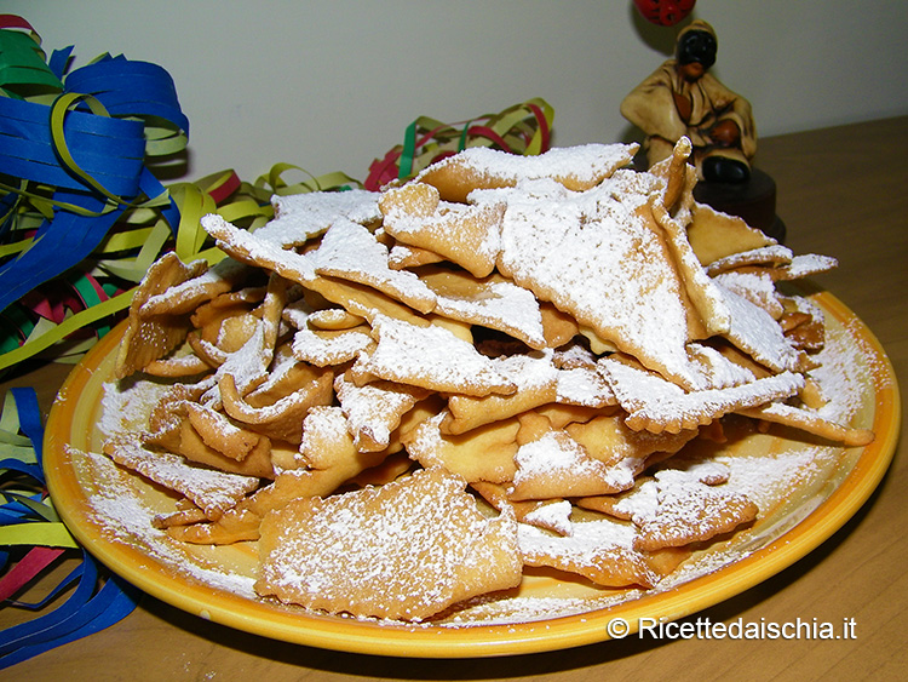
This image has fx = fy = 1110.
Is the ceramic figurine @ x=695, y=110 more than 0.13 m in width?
No
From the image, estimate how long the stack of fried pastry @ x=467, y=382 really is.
~0.250 m
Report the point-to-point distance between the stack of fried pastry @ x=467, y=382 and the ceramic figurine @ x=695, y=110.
~0.269 m
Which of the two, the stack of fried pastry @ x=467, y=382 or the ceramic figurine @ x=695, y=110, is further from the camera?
The ceramic figurine
